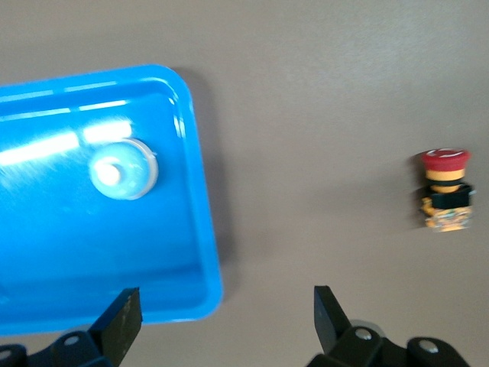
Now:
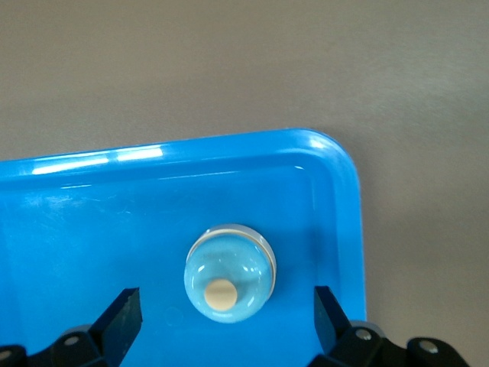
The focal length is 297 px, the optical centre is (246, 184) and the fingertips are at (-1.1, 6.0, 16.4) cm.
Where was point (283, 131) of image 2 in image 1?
[143, 67]
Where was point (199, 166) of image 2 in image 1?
[92, 95]
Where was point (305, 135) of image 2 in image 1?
[157, 69]
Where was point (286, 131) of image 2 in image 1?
[145, 66]
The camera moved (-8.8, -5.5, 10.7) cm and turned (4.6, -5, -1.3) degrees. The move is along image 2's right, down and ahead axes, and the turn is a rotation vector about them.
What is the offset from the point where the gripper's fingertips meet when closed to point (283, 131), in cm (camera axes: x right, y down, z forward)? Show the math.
Same point in image 1: (143, 67)
Lens distortion: small
Without the rotation = (143, 67) rotated by (-4.6, 5, 1.3) degrees = (176, 94)
Shift in x = 176 - 283 = -107 px
Pixels from centre = 176 - 246 = -70 px
Depth = (focal length * move right - pixels from centre * move ahead) / shift = (297 * (-8.8) - (-70) * 10.7) / (-107) = (-2613.6 - (-749)) / (-107) = -1864.6 / (-107) = 17.4 cm
Right of the camera = (x - centre x) * depth / focal length = (283 - 246) * 17.4 / 297 = 2.2 cm
Down from the camera = (y - centre y) * depth / focal length = (131 - 184) * 17.4 / 297 = -3.1 cm
Offset = (right, down, depth) - fingertips = (2.2, -3.1, 17.4) - (-1.1, 6.0, 16.4) = (3.3, -9.1, 1.0) cm
Between the fingers? no
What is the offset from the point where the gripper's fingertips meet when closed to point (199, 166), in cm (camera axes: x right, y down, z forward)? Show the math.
Same point in image 1: (92, 95)
Lens distortion: small
Without the rotation = (92, 95) rotated by (-4.6, 5, 1.3) degrees = (128, 120)
Shift in x = 128 - 199 = -71 px
Pixels from centre = 128 - 246 = -118 px
Depth = (focal length * move right - pixels from centre * move ahead) / shift = (297 * (-8.8) - (-118) * 10.7) / (-71) = (-2613.6 - (-1262.6)) / (-71) = -1351 / (-71) = 19.0 cm
Right of the camera = (x - centre x) * depth / focal length = (199 - 246) * 19.0 / 297 = -3.0 cm
Down from the camera = (y - centre y) * depth / focal length = (166 - 184) * 19.0 / 297 = -1.2 cm
Offset = (right, down, depth) - fingertips = (-3.0, -1.2, 19.0) - (-1.1, 6.0, 16.4) = (-1.9, -7.2, 2.6) cm
Between the fingers? no
